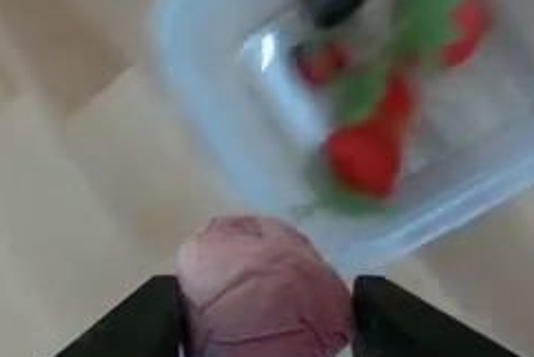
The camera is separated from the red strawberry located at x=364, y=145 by 27.5 cm.
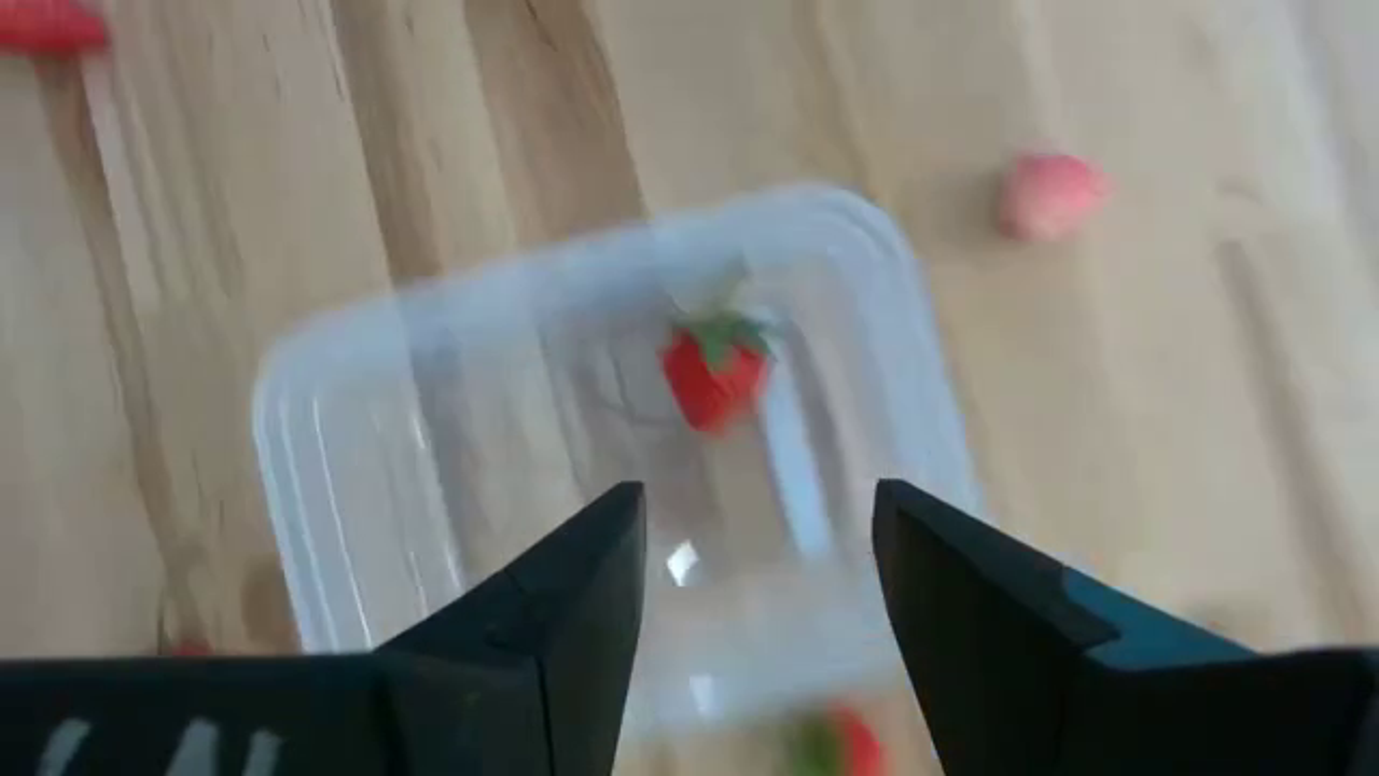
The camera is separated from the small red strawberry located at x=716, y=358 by 21.0 cm.
